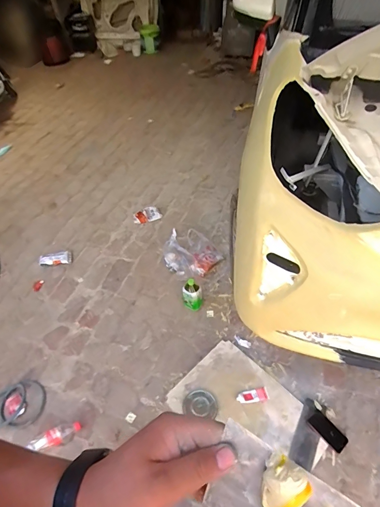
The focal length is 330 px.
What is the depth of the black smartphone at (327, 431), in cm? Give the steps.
Opposite edges: (312, 414), (344, 447)
Physical size parallel to the image plane ≈ 18.3 cm
Apparent size = √((344 − 312)² + (447 − 414)²) = 46 px
Distance = focal length × physical size ÷ apparent size = 330 × 18.3 ÷ 46 = 131.3 cm
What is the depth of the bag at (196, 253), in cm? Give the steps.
Opposite edges: (163, 257), (223, 257)
Physical size parallel to the image plane ≈ 35.0 cm
Apparent size = 223 − 163 = 60 px
Distance = focal length × physical size ÷ apparent size = 330 × 35.0 ÷ 60 = 192.5 cm
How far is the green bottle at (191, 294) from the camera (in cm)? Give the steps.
Opposite edges: (189, 278), (194, 310)
Physical size parallel to the image plane ≈ 16.2 cm
Apparent size = √((194 − 189)² + (310 − 278)²) = 32 px
Distance = focal length × physical size ÷ apparent size = 330 × 16.2 ÷ 32 = 167.1 cm
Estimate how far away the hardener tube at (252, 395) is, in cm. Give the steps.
Opposite edges: (236, 400), (267, 393)
Physical size parallel to the image plane ≈ 13.4 cm
Apparent size = √((267 − 236)² + (400 − 393)²) = 32 px
Distance = focal length × physical size ÷ apparent size = 330 × 13.4 ÷ 32 = 138.2 cm
